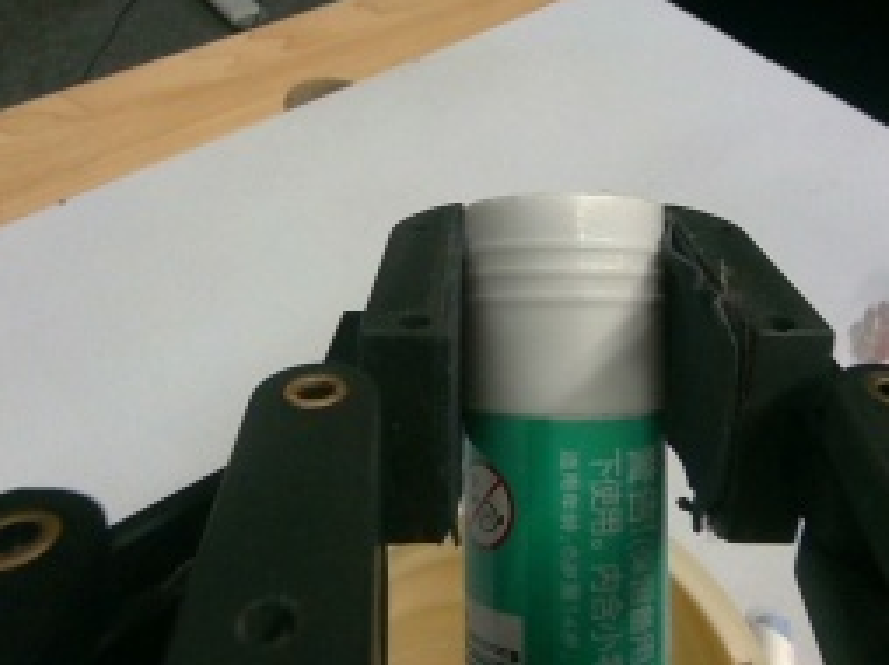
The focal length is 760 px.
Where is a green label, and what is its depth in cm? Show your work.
Location: (565, 481)
Edge pixels: (467, 539), (663, 539)
Apparent span = 663 - 467 = 196 px
Physical span ≈ 2.3 cm
Depth = focal length × physical span / apparent span = 760 × 2.3 / 196 = 8.9 cm
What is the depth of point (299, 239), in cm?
32.3
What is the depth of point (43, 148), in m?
0.36
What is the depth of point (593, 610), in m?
0.09
